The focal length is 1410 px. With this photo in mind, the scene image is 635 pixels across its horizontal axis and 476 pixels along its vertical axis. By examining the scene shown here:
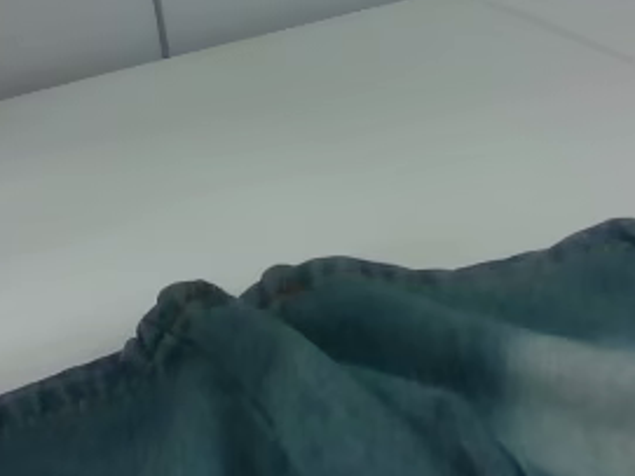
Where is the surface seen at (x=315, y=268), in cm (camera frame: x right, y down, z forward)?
(-0.1, 1.2, 56.4)

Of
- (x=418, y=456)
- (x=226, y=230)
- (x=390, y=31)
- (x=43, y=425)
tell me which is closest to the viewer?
(x=418, y=456)

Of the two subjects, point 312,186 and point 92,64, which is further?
point 92,64

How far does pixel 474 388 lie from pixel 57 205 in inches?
10.75

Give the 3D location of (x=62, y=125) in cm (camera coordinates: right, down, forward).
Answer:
(-14.3, -6.3, 78.5)

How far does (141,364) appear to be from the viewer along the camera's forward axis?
522 millimetres

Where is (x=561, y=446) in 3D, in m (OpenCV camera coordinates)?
(0.076, 0.066, 0.461)

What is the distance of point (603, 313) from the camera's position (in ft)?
1.733

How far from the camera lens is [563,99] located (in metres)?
0.725

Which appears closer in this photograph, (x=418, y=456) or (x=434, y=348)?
(x=418, y=456)

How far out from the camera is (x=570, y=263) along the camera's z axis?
0.567 metres

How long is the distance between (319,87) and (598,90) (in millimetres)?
150

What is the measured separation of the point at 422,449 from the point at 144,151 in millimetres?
339

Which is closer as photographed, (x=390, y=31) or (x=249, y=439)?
(x=249, y=439)

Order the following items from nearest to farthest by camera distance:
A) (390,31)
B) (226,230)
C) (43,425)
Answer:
(43,425) < (226,230) < (390,31)

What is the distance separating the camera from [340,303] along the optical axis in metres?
0.536

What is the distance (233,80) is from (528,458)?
0.406 m

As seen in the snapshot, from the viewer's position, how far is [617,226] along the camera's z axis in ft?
1.924

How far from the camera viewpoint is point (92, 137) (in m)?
0.761

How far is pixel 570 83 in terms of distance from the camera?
743mm

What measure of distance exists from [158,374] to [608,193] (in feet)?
0.728

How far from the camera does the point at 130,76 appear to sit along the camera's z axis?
2.774 feet

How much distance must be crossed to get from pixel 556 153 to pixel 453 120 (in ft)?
0.226
